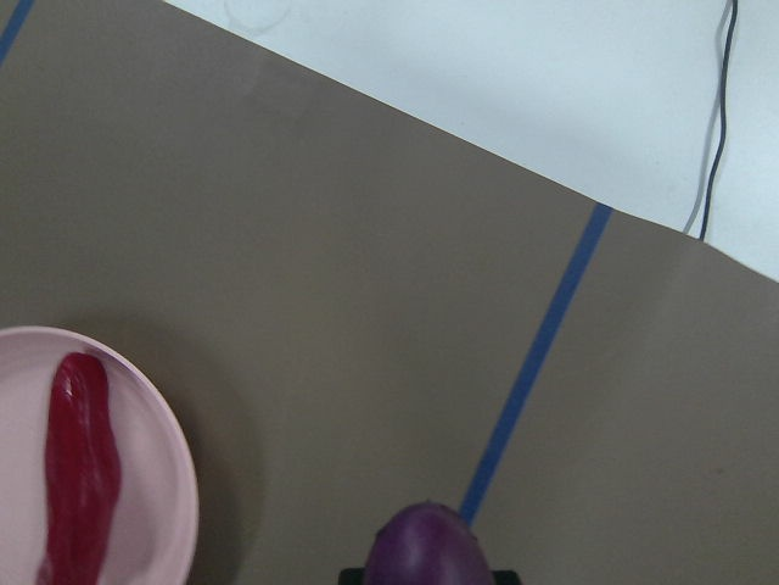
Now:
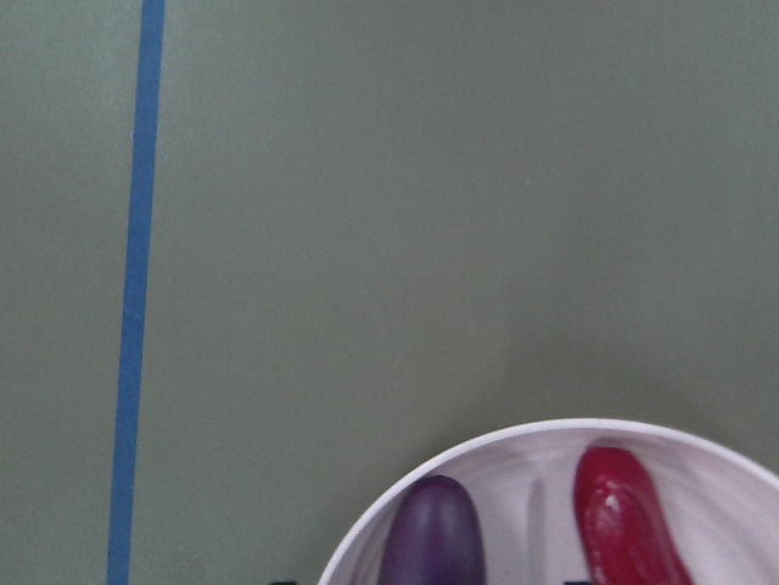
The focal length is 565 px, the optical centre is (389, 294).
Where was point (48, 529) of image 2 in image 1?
out of view
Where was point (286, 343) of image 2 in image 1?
out of view
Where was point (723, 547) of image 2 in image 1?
[134, 436]
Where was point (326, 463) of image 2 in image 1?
out of view
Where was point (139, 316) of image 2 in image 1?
out of view
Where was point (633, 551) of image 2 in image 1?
[66, 409]
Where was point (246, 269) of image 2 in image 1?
out of view
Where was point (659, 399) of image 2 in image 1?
[148, 346]
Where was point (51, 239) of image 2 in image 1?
out of view
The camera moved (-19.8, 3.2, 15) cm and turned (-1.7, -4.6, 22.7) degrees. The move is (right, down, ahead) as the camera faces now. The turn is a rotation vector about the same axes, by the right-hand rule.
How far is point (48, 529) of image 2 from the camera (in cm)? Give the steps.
In image 1: out of view, so can't triangulate
Depth by eye ≈ 24.7 cm
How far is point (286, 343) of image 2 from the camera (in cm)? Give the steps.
In image 1: out of view, so can't triangulate
Depth by eye ≈ 23.0 cm
